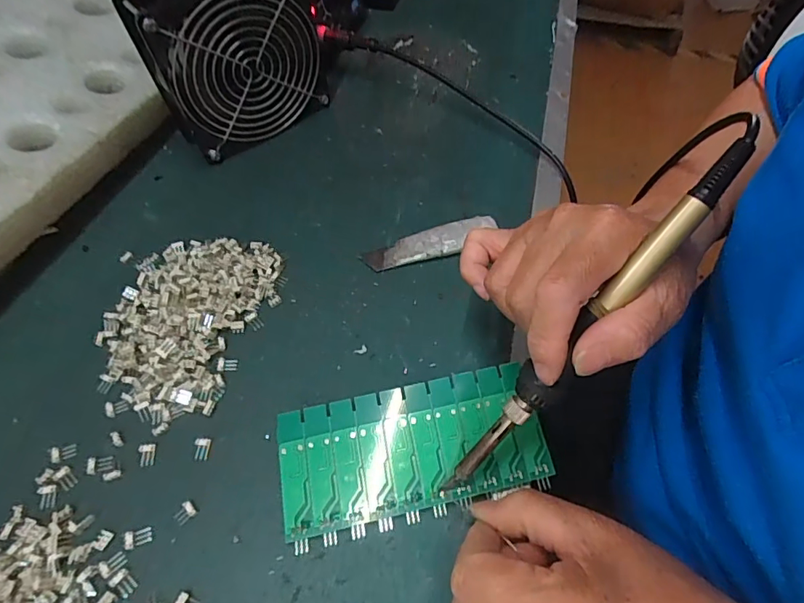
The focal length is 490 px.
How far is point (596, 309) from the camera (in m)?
0.216
